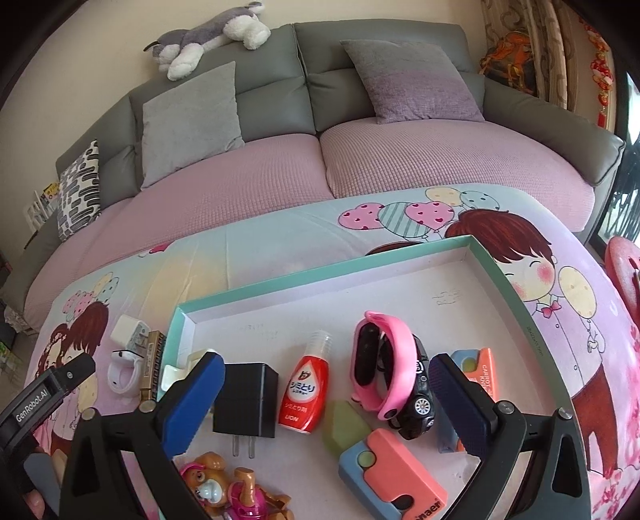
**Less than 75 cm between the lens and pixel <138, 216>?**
yes

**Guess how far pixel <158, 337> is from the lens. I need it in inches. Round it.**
Depth: 8 in.

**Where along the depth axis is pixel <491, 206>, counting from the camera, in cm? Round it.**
Estimated at 26 cm.

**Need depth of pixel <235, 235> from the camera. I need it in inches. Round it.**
Somewhere near 13 in.

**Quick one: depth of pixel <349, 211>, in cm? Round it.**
Estimated at 31 cm.

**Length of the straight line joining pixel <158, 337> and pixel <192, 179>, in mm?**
Looks like 501 mm.

